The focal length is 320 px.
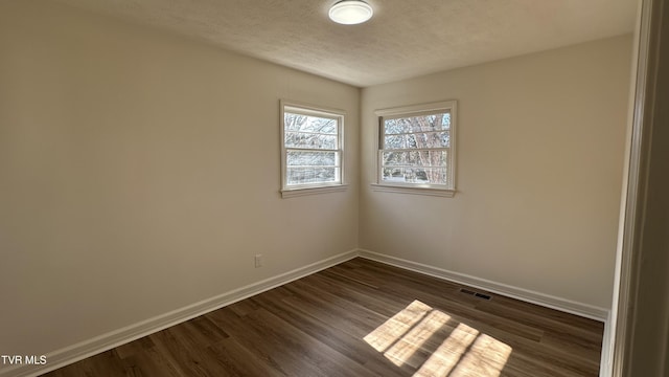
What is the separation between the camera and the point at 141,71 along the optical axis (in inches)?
98.7

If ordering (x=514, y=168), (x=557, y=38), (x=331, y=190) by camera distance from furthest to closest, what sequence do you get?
1. (x=331, y=190)
2. (x=514, y=168)
3. (x=557, y=38)

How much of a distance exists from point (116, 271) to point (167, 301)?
1.68ft

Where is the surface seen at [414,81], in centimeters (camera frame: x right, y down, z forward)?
(99, -133, 391)

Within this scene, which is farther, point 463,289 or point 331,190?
point 331,190

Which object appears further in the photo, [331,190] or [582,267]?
[331,190]

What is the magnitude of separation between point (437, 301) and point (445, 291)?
0.28 metres

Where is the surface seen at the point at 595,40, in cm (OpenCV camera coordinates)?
(225, -128, 272)

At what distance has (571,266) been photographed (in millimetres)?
2973

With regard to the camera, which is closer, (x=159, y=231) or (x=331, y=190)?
(x=159, y=231)

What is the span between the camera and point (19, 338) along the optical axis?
2.09 metres

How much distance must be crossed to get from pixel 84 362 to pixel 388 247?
332 cm

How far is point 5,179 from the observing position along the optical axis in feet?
6.56

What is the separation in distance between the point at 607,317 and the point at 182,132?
409cm

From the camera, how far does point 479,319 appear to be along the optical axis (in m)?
2.85

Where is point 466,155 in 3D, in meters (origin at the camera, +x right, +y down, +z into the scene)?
(1.49, -0.37, 3.55)

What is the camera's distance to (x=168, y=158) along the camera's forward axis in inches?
106

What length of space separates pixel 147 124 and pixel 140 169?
14.6 inches

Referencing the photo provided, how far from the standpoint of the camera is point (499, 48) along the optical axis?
2920 mm

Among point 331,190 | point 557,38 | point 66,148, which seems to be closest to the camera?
point 66,148

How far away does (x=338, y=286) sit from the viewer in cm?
361

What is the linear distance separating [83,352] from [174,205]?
122 cm

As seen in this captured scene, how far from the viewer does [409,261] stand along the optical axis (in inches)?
163
